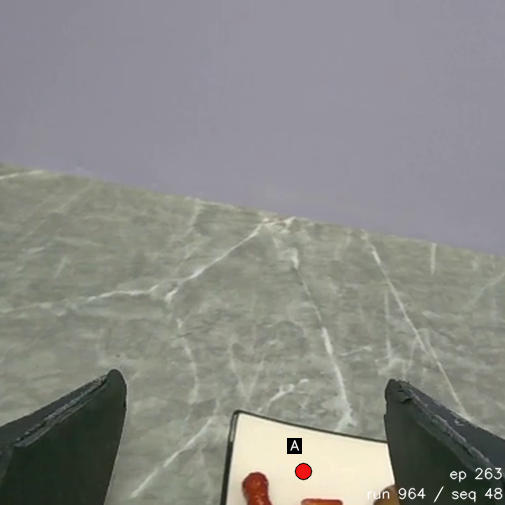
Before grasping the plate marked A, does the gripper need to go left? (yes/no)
no

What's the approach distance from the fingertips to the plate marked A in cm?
Depth-wise, along the approach, the plate marked A lies in front of the fingers by 6.9 cm.

